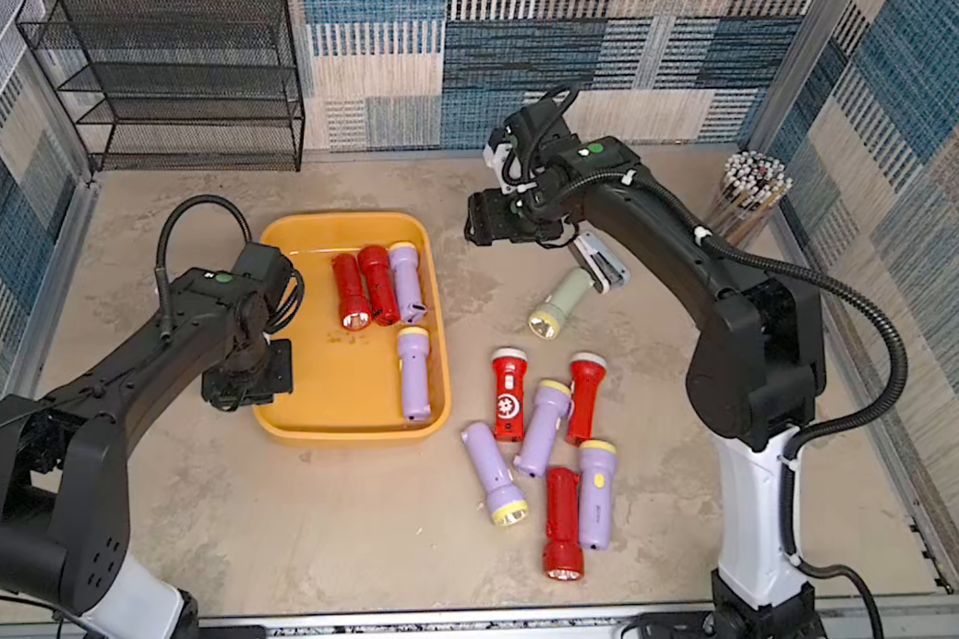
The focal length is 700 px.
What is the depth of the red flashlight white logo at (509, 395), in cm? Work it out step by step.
Endpoints: (509, 348), (509, 442)
Real size ≈ 12.1 cm
Apparent size = 442 − 348 = 94 px
Depth = focal length × real size ÷ apparent size = 700 × 12.1 ÷ 94 = 90.1 cm
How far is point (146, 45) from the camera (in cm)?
108.2
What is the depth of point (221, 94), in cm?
115.9
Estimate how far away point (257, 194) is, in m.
1.182
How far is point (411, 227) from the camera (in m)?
1.034
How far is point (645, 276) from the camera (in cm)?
104.6
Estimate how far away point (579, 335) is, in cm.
98.9
